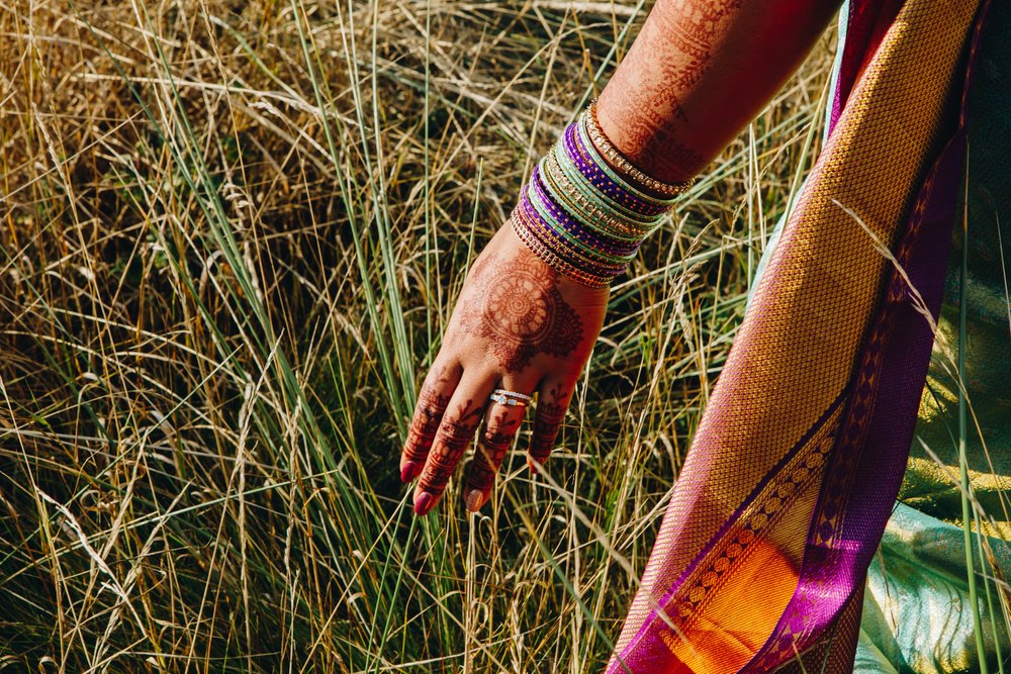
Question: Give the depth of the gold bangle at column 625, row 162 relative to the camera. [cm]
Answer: Approx. 67.7 cm.

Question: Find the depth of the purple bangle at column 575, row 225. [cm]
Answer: Approx. 69.4 cm.

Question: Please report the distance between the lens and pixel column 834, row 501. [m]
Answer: Approx. 0.674 m.

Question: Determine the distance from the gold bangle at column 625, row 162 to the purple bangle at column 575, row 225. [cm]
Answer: Approx. 4.4 cm.

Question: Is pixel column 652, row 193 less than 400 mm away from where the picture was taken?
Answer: Nope.

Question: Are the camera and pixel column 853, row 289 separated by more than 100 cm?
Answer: Nope.

